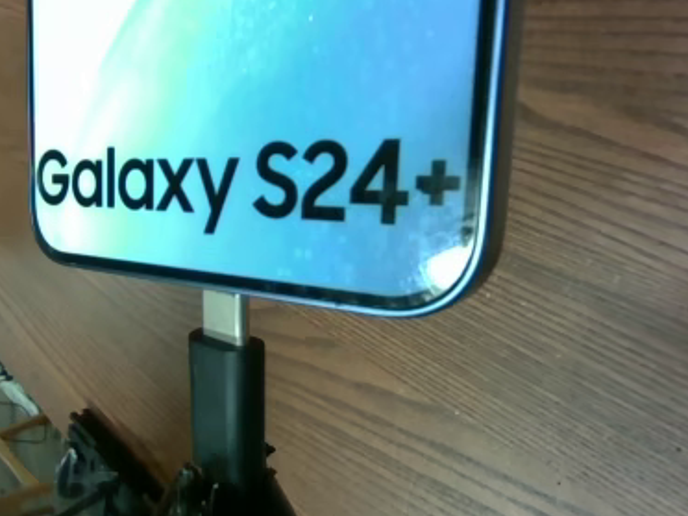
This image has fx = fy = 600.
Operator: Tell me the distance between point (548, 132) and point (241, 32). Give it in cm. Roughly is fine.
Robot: 24 centimetres.
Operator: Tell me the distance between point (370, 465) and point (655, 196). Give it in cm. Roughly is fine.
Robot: 20 centimetres.
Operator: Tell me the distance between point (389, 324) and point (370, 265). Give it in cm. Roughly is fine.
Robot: 28 centimetres.
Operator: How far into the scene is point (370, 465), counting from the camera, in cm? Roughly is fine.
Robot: 36 centimetres.
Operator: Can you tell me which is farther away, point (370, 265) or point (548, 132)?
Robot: Point (548, 132).
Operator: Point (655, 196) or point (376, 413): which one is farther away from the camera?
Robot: Point (376, 413).
